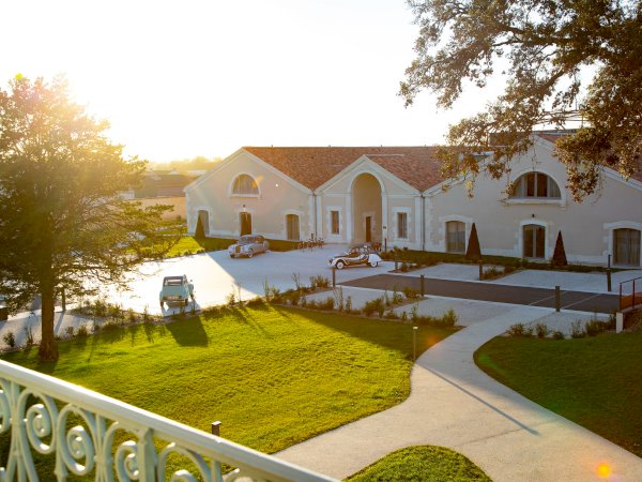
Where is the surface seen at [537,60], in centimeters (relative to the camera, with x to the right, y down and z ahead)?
(554, -461, 1661)

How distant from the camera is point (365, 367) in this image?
660 inches

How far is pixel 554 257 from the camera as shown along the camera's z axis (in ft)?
112

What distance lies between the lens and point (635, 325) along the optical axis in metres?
20.0

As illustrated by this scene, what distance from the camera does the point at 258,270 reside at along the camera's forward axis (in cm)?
3600

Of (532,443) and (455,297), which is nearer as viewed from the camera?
(532,443)

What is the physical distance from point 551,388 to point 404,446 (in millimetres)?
4752

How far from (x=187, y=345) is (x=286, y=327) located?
3562mm

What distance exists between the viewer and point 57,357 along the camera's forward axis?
19.2 metres

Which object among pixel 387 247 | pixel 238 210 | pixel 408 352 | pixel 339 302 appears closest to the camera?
pixel 408 352

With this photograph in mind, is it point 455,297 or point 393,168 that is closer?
point 455,297

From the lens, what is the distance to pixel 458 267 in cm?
3472

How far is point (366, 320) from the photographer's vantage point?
22766mm

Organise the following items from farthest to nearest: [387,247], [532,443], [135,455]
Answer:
[387,247], [532,443], [135,455]

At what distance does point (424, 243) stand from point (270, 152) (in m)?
15.9

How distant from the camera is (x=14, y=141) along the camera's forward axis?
16.8 metres

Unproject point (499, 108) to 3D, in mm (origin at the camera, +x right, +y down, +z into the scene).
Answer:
(4700, -3486, 17141)

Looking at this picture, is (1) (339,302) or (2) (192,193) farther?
(2) (192,193)

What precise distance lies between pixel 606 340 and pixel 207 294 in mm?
17366

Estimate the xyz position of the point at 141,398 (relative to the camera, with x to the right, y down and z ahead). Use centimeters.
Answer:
(-402, 354, 1458)

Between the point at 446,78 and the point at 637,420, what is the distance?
963 cm

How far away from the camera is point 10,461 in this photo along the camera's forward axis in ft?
14.1

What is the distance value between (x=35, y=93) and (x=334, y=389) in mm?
10810
